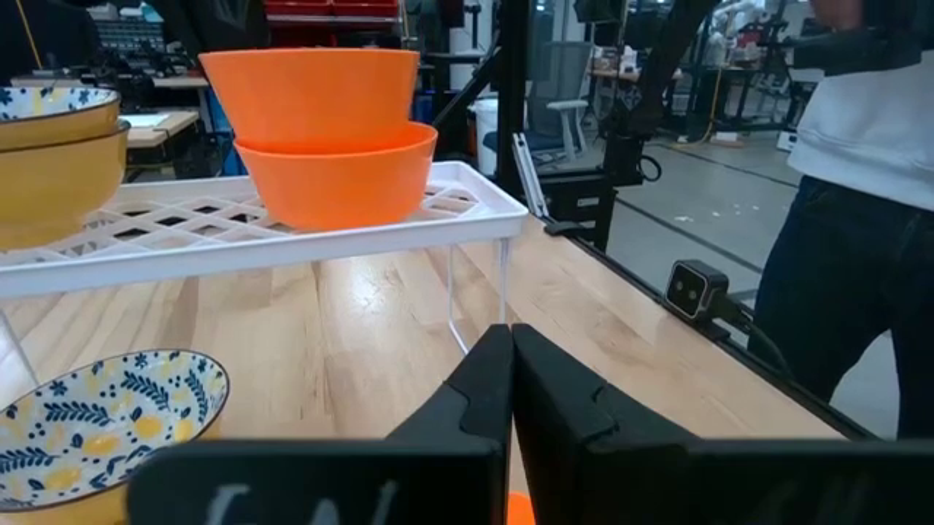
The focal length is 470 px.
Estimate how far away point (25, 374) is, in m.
0.36
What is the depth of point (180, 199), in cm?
32.1
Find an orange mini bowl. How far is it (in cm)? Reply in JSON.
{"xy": [345, 190], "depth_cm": 24.3}
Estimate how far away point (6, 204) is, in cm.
21.5
